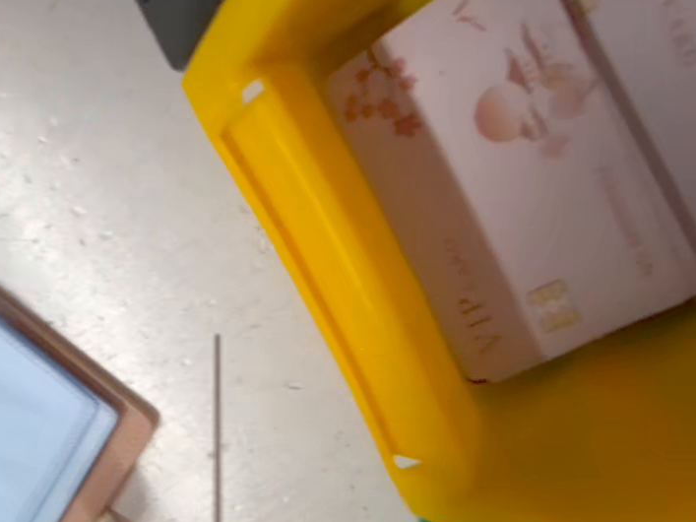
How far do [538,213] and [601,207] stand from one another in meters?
0.013

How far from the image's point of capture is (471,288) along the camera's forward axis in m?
0.181

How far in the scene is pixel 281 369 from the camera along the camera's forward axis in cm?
20.6

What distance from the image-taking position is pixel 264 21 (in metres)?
0.124

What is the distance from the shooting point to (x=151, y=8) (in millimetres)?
151

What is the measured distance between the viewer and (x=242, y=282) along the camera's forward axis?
20.2cm

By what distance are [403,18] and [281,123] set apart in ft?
0.163

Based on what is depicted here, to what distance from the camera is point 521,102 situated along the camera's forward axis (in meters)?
0.170

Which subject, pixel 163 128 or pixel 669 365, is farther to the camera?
pixel 163 128

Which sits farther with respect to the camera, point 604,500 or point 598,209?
point 598,209

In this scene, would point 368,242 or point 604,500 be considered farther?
point 368,242

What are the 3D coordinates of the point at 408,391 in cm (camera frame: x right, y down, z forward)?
(1.3, 2.9, 15.8)

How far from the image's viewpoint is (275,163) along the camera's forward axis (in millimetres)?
153

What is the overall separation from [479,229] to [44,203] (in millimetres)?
132

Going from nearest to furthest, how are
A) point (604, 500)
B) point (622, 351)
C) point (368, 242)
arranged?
point (604, 500)
point (368, 242)
point (622, 351)

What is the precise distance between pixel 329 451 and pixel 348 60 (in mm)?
109

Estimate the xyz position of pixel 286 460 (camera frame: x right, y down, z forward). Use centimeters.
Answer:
(-2.1, 6.1, 21.1)

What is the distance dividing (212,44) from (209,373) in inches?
4.04

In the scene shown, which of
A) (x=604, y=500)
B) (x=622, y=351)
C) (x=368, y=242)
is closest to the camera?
(x=604, y=500)

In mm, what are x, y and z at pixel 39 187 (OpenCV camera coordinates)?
(-99, -22, 201)

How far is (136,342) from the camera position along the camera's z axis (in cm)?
20.8

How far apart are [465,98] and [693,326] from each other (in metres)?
0.074

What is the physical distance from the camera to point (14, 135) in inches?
7.82
